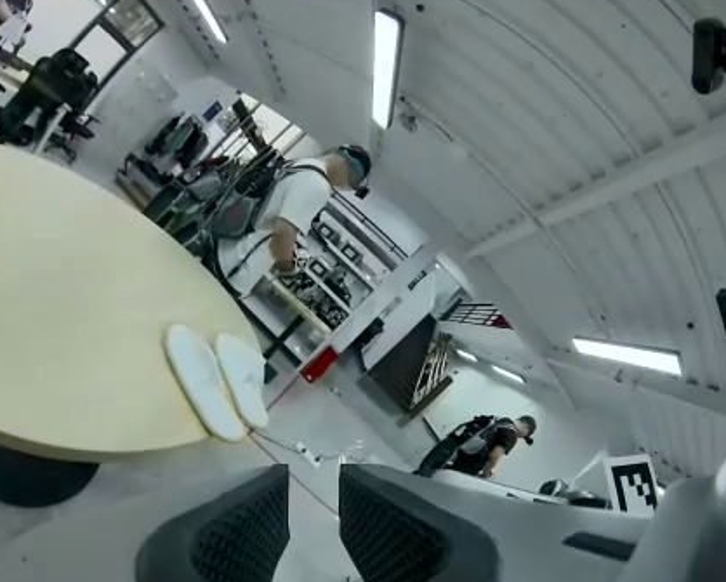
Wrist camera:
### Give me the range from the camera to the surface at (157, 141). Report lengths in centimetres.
roughly 424.4 cm

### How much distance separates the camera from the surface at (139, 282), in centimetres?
roughly 47.7 cm

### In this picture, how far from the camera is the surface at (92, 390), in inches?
roughly 7.9 in

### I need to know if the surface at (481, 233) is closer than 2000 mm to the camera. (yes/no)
no

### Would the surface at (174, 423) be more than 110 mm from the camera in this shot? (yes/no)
yes

